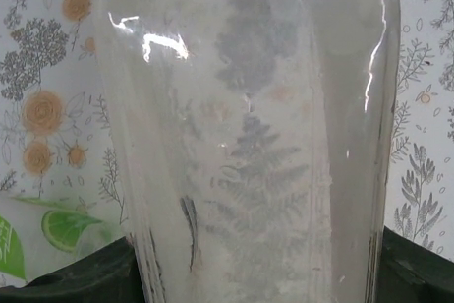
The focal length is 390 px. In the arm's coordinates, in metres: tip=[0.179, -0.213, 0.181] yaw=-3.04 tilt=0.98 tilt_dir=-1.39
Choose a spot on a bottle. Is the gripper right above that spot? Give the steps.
Bottle: at (27, 238)
Going straight down, the gripper lands at: (294, 204)
Error right in the picture ≈ -0.193 m
Error up in the picture ≈ -0.026 m
Picture right, in the arm's axes = (cos(yaw), sin(yaw)) = (cos(-3.04), sin(-3.04)) = (-0.995, -0.101)
Picture up, in the arm's axes = (-sin(yaw), cos(yaw)) = (0.101, -0.995)
Move = error right × picture right + error up × picture up = -0.193 × (-0.995, -0.101) + (-0.026) × (0.101, -0.995) = (0.189, 0.045) m
Goal = tip + move = (0.179, -0.213) + (0.189, 0.045) = (0.368, -0.168) m
Distance to move = √(0.189² + 0.045²) = 0.194 m
Lined up (within 0.02 m)? 0.194 ≥ 0.02, so no
